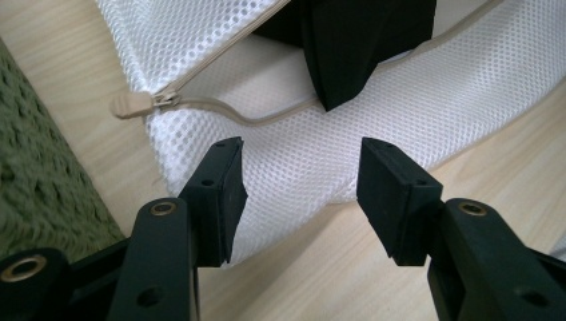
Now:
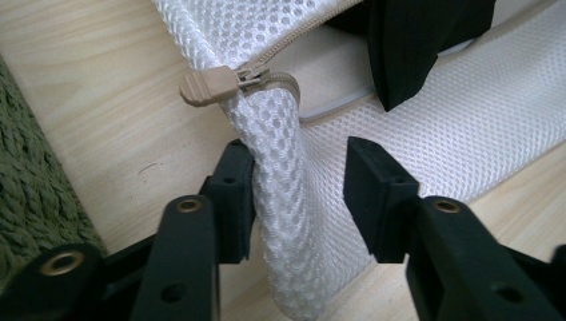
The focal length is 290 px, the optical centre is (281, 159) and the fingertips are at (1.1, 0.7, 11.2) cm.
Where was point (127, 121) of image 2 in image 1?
[140, 143]
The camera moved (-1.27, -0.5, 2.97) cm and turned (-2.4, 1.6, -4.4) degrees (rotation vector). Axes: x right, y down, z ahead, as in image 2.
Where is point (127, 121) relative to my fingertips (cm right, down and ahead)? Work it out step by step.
In image 1: (140, 143)
Lens distortion: small
Without the rotation = (140, 143) rotated by (2.4, -1.6, 4.4) degrees = (131, 119)
Shift in x = 131 − 127 = 4 px, too small to triangulate
Depth ≈ 14.3 cm
Right of the camera = (x − centre x) × depth ÷ focal length = (127 − 281) × 14.3 ÷ 290 = -7.6 cm
Down from the camera = (y − centre y) × depth ÷ focal length = (121 − 159) × 14.3 ÷ 290 = -1.9 cm
From the fingertips = (right, down, depth) − fingertips = (-7.6, -1.9, 14.3) − (1.1, 0.7, 11.2) = (-8.7, -2.6, 3.1) cm
Would closing now pinch that exact spot? no
